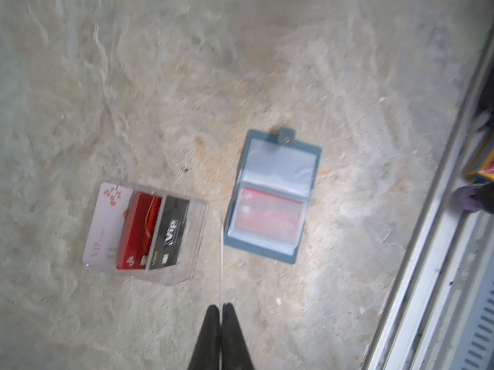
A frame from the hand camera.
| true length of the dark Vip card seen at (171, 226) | 8.4 cm |
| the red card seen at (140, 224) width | 3.4 cm |
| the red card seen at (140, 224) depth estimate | 24.9 cm |
